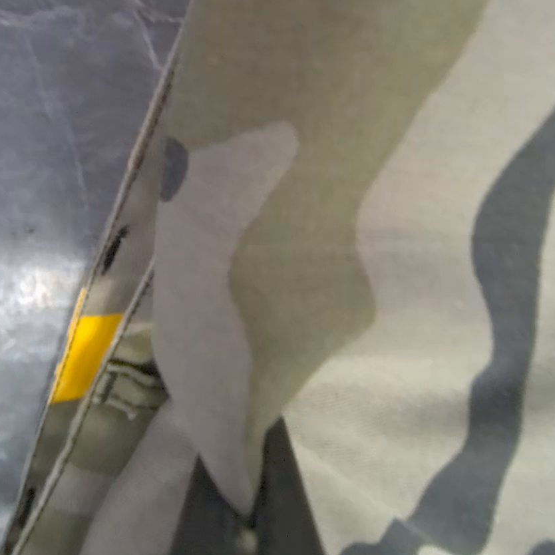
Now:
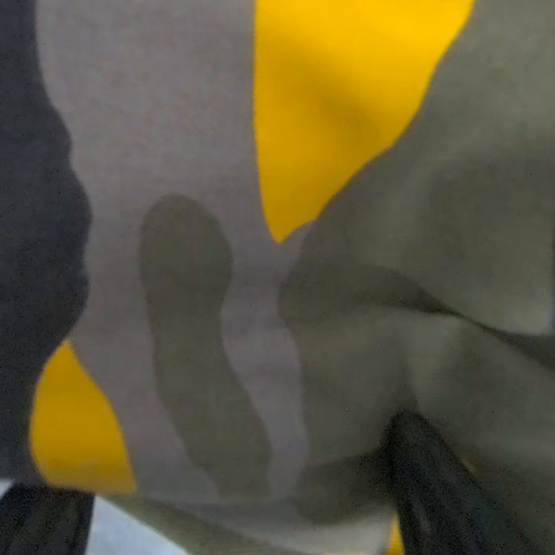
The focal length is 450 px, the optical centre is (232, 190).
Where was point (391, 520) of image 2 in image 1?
moved
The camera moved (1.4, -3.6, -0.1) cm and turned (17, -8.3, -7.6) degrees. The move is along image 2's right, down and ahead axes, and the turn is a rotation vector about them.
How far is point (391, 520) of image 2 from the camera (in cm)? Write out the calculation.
In image 1: it moved, so can't triangulate
Depth by eye ≈ 8.5 cm
